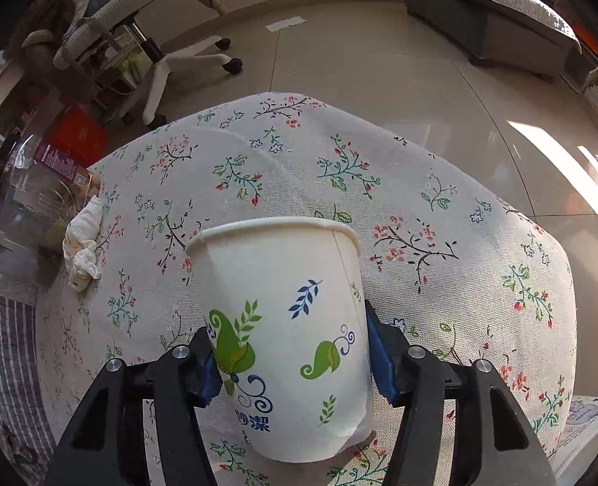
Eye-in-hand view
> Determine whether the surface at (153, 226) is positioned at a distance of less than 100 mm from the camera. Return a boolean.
False
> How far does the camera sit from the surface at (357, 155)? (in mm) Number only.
169
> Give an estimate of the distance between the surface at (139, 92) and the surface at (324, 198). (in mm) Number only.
1002
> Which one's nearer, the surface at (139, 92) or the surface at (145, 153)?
surface at (145, 153)
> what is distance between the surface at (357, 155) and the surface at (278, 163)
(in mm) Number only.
60
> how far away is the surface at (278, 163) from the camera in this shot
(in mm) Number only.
159
